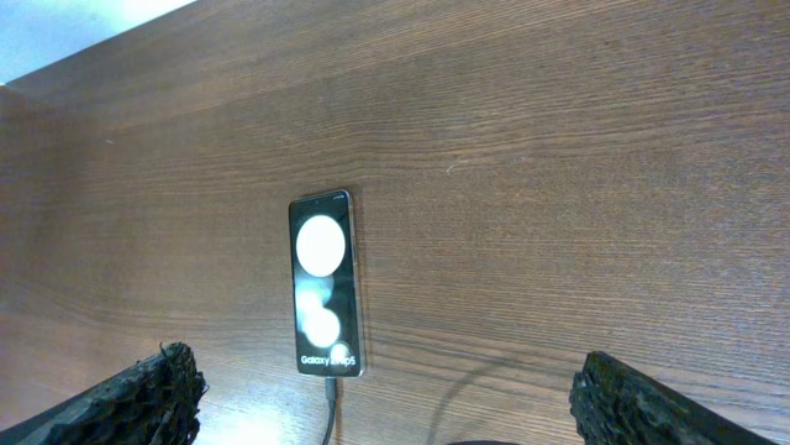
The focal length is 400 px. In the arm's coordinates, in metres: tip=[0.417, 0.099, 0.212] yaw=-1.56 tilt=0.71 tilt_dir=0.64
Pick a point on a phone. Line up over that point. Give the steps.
Phone: at (327, 314)
Going straight down, the gripper lands at: (530, 305)
Gap right in the picture ~ -0.174 m
Gap up in the picture ~ -0.015 m
Picture right, in the arm's axes = (cos(yaw), sin(yaw)) = (cos(-1.56), sin(-1.56)) = (0.011, -1.000)
Picture up, in the arm's axes = (-sin(yaw), cos(yaw)) = (1.000, 0.011)
Move = gap right * picture right + gap up * picture up = -0.174 * (0.011, -1.000) + (-0.015) * (1.000, 0.011) = (-0.017, 0.174) m
Target = tip + move = (0.417, 0.099) + (-0.017, 0.174) = (0.400, 0.273) m
Distance to move = sqrt((-0.017)**2 + 0.174**2) = 0.175 m
Lined up already (within 0.02 m)? 0.175 >= 0.02, so no
